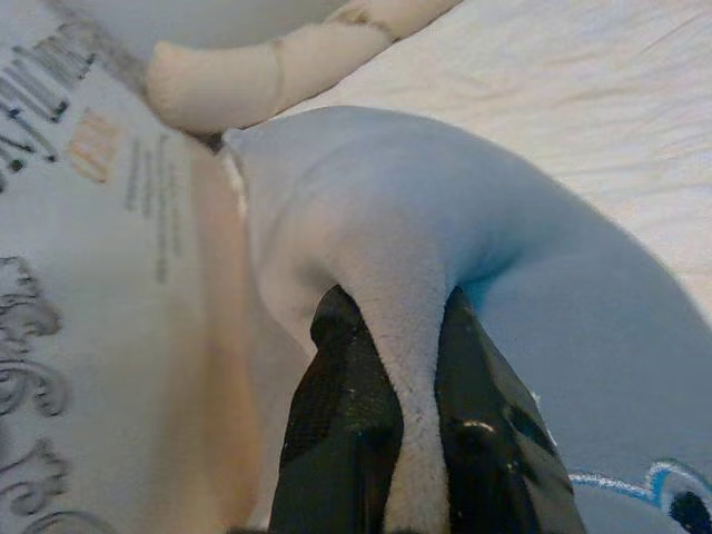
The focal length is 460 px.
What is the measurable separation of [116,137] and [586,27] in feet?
2.211

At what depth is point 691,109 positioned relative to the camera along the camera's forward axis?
1.533 ft

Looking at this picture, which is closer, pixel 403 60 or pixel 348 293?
pixel 348 293

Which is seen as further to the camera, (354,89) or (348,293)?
(354,89)

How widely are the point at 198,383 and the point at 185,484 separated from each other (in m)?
0.068

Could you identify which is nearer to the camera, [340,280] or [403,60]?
[340,280]

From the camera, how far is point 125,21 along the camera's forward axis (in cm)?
86.5

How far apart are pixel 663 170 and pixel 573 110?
16.3cm

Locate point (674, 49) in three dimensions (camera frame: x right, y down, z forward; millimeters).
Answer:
(386, -271, 555)

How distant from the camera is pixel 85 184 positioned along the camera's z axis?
352 millimetres

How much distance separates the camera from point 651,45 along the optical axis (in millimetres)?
583

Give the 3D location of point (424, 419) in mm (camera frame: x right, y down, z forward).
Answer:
(9, 20, 62)

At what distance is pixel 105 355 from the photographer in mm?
252

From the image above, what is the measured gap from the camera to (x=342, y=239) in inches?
3.34

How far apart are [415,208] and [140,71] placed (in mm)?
929

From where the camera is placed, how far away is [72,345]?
0.240 m

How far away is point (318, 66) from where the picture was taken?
0.897 meters

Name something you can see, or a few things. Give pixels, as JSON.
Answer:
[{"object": "grey pillow", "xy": [467, 213]}]
